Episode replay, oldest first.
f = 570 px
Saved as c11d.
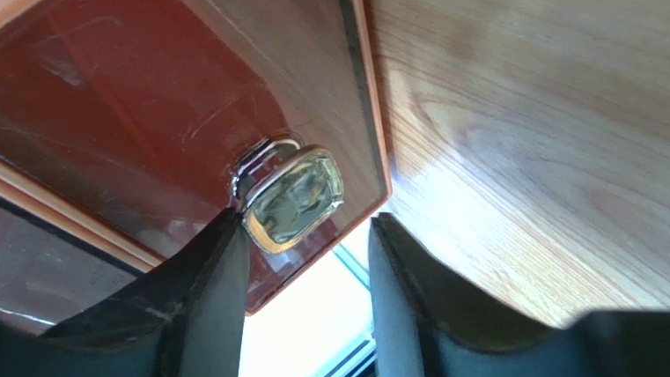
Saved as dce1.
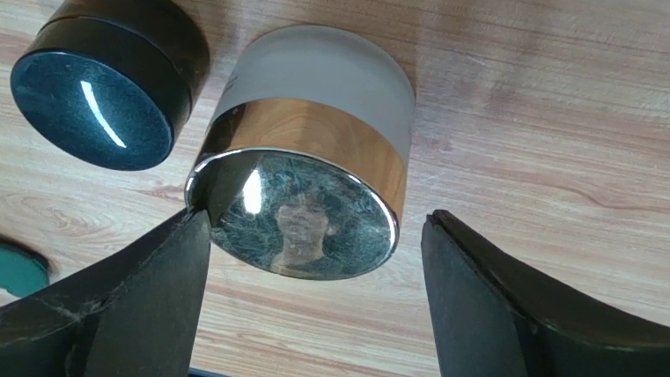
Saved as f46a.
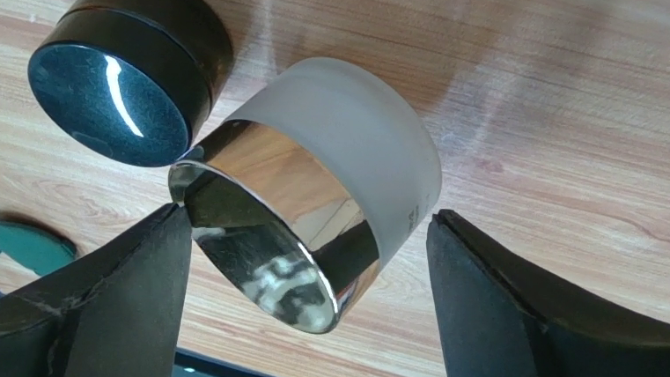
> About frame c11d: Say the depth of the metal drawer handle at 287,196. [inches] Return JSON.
{"value_in": 5.1}
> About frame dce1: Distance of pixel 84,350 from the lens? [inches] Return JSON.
{"value_in": 2.9}
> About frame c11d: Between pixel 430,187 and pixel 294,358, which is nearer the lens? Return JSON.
{"value": "pixel 430,187"}
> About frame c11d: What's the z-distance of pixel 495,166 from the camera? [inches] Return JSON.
{"value_in": 5.3}
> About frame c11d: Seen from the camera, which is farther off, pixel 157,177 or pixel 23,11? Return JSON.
{"value": "pixel 157,177"}
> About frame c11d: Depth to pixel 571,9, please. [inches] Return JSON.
{"value_in": 3.0}
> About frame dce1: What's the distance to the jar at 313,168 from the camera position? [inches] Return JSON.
{"value_in": 5.0}
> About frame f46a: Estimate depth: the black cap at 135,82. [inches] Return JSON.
{"value_in": 5.1}
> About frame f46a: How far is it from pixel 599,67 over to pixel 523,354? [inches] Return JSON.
{"value_in": 3.3}
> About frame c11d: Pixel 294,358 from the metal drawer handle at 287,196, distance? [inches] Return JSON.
{"value_in": 32.2}
